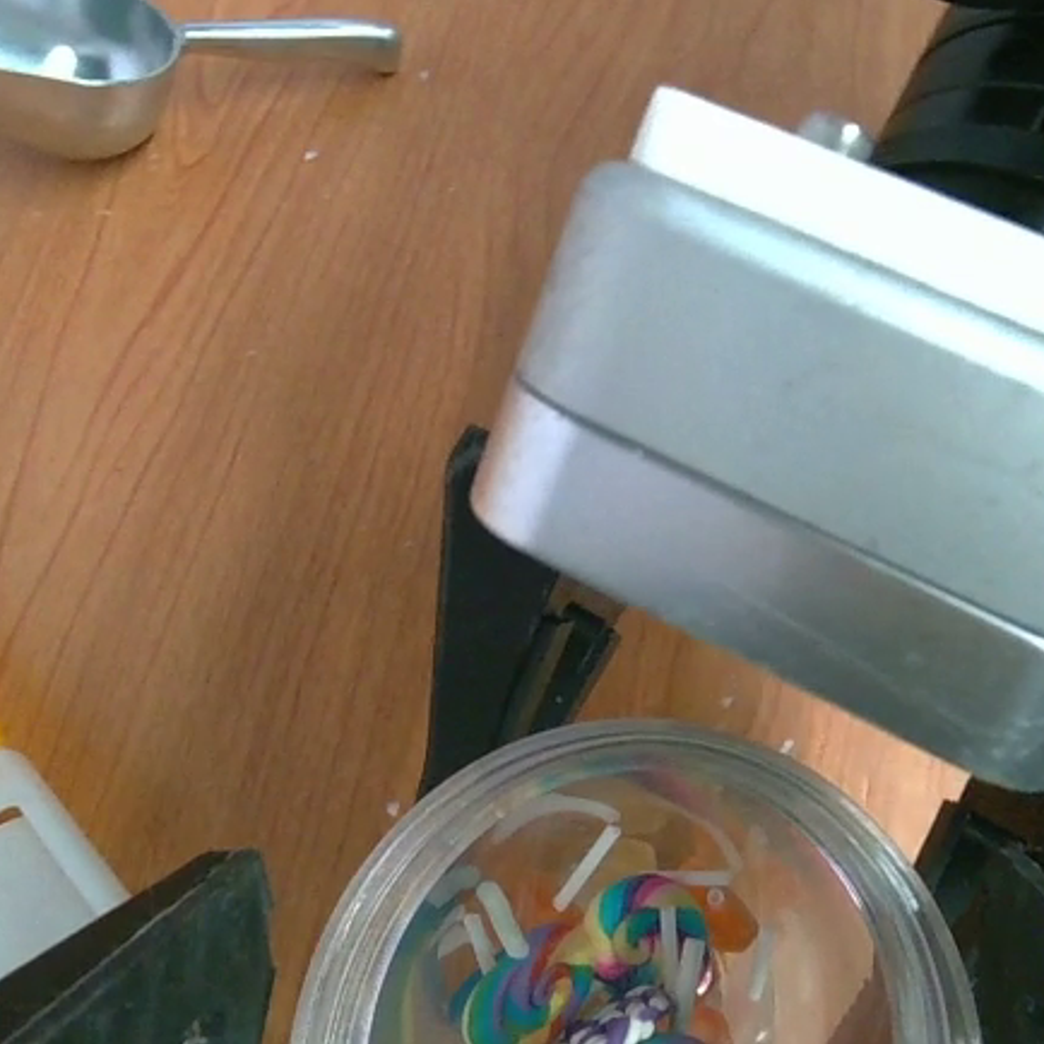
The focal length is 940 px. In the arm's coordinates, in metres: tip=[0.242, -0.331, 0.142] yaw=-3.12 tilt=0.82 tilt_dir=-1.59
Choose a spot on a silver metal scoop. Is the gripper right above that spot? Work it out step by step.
Silver metal scoop: at (63, 73)
Where the gripper would land: (598, 935)
Gap right in the picture: about -0.161 m
Gap up in the picture: about 0.234 m
Picture right, in the arm's axes = (cos(yaw), sin(yaw)) = (cos(-3.12), sin(-3.12)) = (-1.000, -0.022)
Picture up, in the arm's axes = (-sin(yaw), cos(yaw)) = (0.022, -1.000)
Move = gap right * picture right + gap up * picture up = -0.161 * (-1.000, -0.022) + 0.234 * (0.022, -1.000) = (0.166, -0.230) m
New position = tip + move = (0.242, -0.331) + (0.166, -0.230) = (0.408, -0.561) m
Length of the move = sqrt(0.166^2 + (-0.230)^2) = 0.284 m
Lined up (within 0.02 m)? 0.284 >= 0.02, so no
